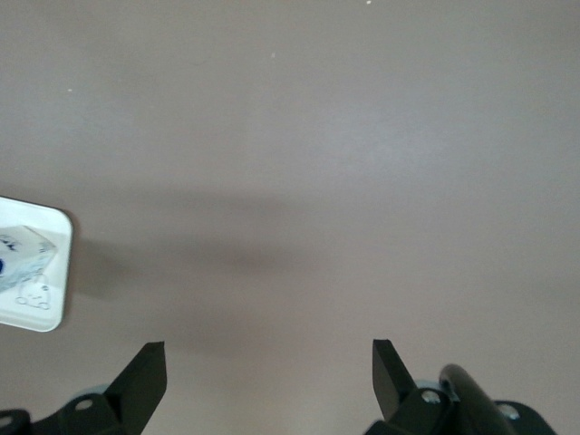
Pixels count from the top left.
[request] please estimate depth for the spot at pixel (198, 130)
No need to be exact. Spell it out.
[reply] Twenty-two inches.
[request] How far off is the spot at pixel (221, 166) from whoever took this picture? No need to be exact. Spell it out.
[reply] Twenty-two inches.
[request] How far away does the spot at pixel (137, 269) sit from the point where this was shot? No need to be exact. Spell it out.
[reply] Twenty-three inches.
[request] Could you tell me how far apart the spot at pixel (198, 130) and the spot at pixel (314, 111) really are? No need to be exact. Spell it out.
[reply] Seven inches.
[request] Estimate, in the real 3D scene, the distance from the spot at pixel (137, 269) to the spot at pixel (188, 369). No need to be exact. Spell it out.
[reply] Eight inches.
[request] The spot at pixel (88, 212) — depth? No need to be exact. Spell it out.
[reply] Twenty-three inches.
[request] How far into the scene is the spot at pixel (188, 369), counting from the camera? No need to be exact. Spell it out.
[reply] Twenty-four inches.
[request] Compute the norm of the vector from the spot at pixel (88, 212) to the spot at pixel (247, 206). No need to be exact. Spell it out.
[reply] Eleven inches.
